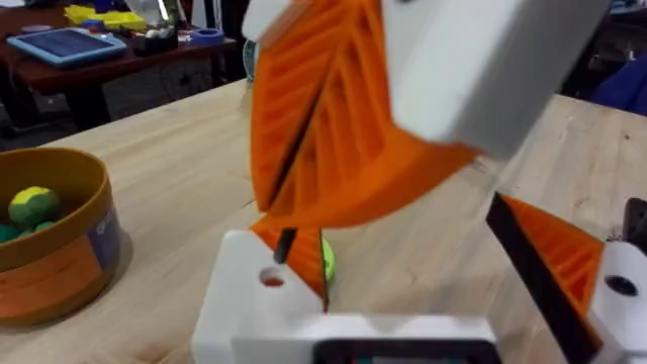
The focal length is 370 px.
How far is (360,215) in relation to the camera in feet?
0.338

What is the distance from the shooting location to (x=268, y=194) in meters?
0.131

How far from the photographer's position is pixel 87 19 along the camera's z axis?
1.369m

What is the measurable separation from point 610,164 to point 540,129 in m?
0.122

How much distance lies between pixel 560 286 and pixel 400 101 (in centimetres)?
6.2

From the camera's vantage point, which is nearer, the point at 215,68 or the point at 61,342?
the point at 61,342

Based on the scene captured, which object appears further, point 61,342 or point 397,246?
point 397,246

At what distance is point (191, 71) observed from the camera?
9.022ft

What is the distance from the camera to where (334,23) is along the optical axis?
11.3 cm

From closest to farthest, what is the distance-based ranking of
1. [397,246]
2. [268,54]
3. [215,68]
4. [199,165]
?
[268,54], [397,246], [199,165], [215,68]

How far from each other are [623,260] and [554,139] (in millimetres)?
631

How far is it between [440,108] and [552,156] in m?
0.609

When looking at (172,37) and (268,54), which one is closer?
(268,54)

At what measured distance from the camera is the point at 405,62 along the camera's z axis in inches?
3.19

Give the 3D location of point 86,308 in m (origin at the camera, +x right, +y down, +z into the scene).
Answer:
(-0.197, 0.104, 0.309)

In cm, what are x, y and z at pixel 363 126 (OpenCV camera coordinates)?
(1.2, -1.6, 9.9)

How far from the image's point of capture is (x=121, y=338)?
291 millimetres

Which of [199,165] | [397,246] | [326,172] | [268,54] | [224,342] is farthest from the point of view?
[199,165]

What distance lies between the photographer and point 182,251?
0.368 metres

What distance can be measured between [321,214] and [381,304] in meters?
0.247

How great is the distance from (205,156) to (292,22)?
42.2 centimetres

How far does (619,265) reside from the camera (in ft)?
0.310

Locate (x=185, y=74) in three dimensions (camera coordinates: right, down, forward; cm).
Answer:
(-98.8, -81.5, 269.3)
